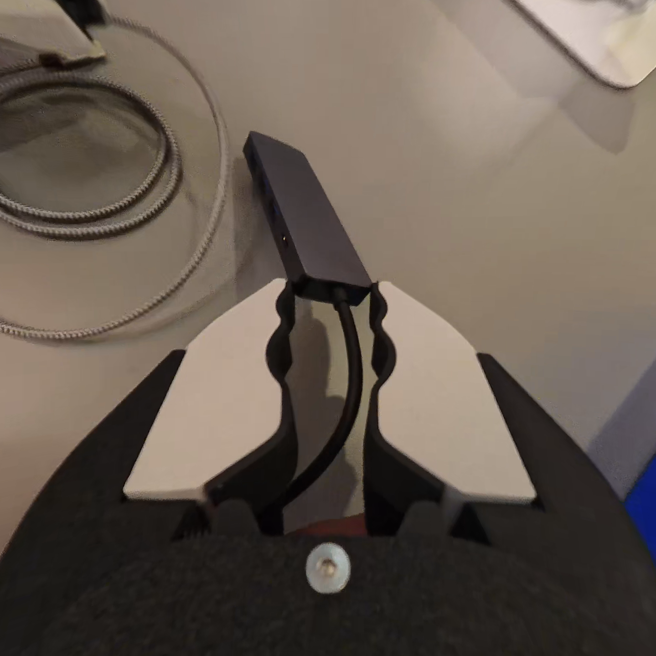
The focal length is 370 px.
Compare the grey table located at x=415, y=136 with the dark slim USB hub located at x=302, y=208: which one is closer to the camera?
dark slim USB hub
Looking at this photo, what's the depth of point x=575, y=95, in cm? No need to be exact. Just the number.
26
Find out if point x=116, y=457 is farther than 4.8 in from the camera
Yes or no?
No
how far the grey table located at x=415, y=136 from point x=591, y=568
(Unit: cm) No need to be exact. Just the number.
23
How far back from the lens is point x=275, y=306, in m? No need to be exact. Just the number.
0.11
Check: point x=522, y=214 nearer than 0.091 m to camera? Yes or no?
No
